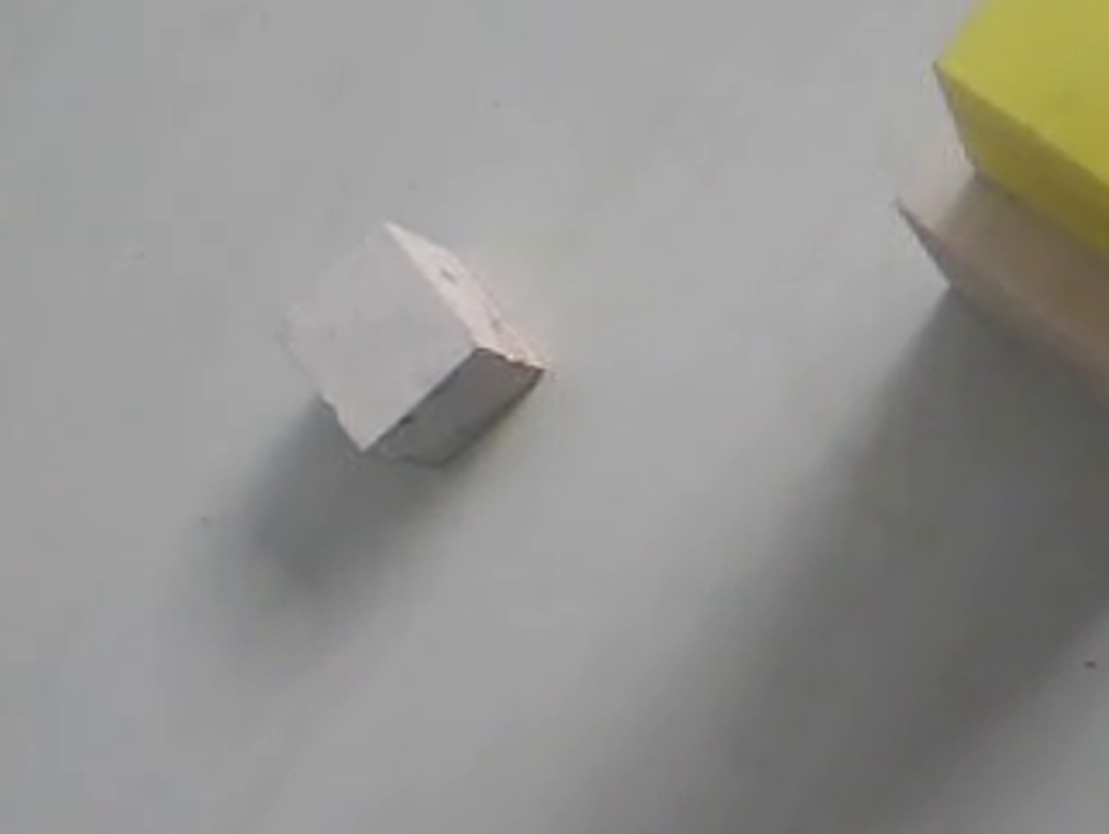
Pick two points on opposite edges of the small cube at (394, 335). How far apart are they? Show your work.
Actual size ≈ 5.5 cm
Opposite edges: (337, 265), (478, 440)
Apparent size = √((478 − 337)² + (440 − 265)²) = 225 px
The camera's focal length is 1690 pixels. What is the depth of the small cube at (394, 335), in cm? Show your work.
Distance = focal length × actual size ÷ apparent size = 1690 × 5.5 ÷ 225 = 41.3 cm
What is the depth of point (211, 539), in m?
0.451
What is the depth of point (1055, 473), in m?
0.393
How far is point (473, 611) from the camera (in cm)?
43.1
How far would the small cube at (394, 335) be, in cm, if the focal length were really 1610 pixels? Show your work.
Distance = focal length × actual size ÷ apparent size = 1610 × 5.5 ÷ 225 = 39.4 cm
